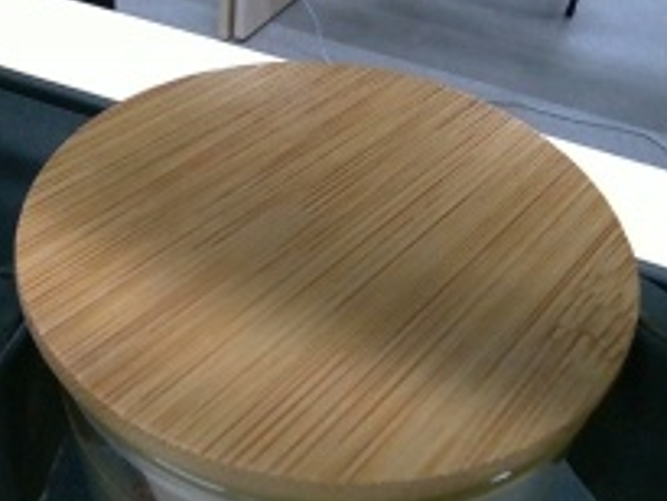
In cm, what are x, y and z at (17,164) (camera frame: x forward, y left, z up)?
(24.3, 11.4, 3.1)

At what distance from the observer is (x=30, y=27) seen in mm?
344

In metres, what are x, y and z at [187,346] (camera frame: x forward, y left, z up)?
(0.058, 0.012, -0.008)

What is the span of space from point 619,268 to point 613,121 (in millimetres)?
1717

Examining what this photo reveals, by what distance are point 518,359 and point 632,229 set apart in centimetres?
23.8

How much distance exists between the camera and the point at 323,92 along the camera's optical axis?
85mm

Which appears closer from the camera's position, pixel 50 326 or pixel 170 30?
pixel 50 326

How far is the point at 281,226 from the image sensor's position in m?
0.07

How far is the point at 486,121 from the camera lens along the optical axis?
0.09 meters

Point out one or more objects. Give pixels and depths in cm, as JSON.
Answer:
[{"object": "bamboo-lidded jar", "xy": [326, 287], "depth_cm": 6.4}]

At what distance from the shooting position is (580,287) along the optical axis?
0.07 metres

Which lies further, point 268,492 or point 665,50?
point 665,50

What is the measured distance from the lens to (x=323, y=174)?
74mm

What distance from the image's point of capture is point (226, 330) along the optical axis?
6.0 centimetres

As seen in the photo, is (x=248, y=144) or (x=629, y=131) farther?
(x=629, y=131)

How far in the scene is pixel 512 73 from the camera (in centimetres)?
177.2

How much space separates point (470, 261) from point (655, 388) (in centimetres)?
2.6

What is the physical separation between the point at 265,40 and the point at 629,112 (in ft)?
2.82
